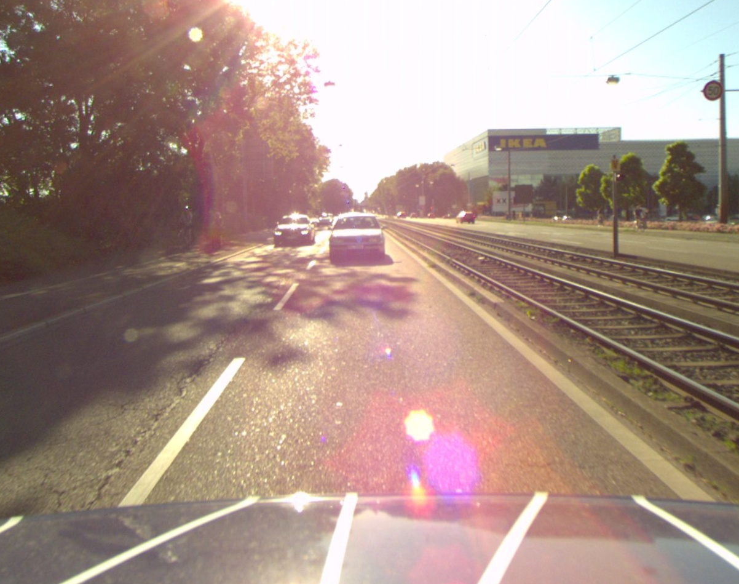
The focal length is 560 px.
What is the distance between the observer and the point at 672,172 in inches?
1634

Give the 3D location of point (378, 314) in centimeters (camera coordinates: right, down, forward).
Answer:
(11, 30, 889)

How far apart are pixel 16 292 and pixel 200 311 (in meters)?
5.59

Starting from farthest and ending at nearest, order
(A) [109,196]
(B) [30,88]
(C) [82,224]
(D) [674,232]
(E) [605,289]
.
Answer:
(D) [674,232] > (A) [109,196] > (C) [82,224] > (B) [30,88] > (E) [605,289]

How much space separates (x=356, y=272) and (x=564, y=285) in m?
4.97

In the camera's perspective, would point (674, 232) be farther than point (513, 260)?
Yes

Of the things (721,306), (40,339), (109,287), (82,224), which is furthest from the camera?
(82,224)

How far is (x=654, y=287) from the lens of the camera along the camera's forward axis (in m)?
13.0

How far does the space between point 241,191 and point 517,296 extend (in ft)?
157

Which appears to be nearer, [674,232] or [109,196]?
[109,196]

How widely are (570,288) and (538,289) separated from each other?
3.58 ft

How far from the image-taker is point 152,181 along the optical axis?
2234 centimetres

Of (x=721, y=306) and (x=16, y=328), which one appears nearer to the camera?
(x=16, y=328)

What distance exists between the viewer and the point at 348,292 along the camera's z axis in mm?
11173

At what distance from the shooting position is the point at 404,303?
31.3ft

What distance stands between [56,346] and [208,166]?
29.8 meters

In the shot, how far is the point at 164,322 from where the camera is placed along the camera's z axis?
883 cm

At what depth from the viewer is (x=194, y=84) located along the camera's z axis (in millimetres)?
19473

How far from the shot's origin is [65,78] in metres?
14.7

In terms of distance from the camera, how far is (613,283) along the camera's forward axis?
13375 mm

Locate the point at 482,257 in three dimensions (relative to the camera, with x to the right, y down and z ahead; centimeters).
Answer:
(397, -129, 1998)

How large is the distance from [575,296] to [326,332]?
610 cm

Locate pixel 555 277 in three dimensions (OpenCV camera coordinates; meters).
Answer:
(4.71, -0.44, 14.57)
